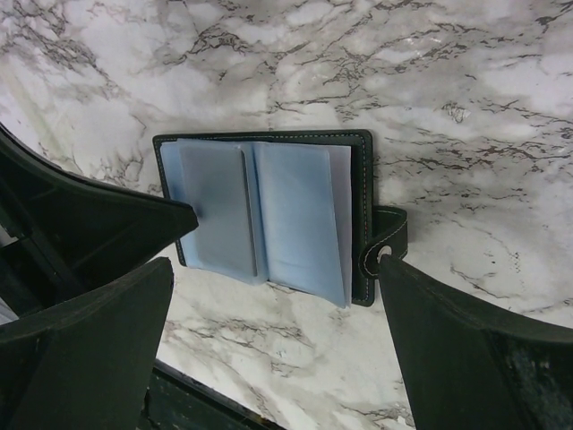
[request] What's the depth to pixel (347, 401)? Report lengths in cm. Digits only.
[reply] 26
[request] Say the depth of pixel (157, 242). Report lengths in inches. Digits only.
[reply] 9
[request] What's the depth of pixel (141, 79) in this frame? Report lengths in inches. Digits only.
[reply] 10
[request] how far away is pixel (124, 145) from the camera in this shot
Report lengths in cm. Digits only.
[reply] 28
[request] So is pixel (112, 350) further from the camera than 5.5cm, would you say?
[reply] yes
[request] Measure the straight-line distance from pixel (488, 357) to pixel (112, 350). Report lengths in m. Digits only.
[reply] 0.09
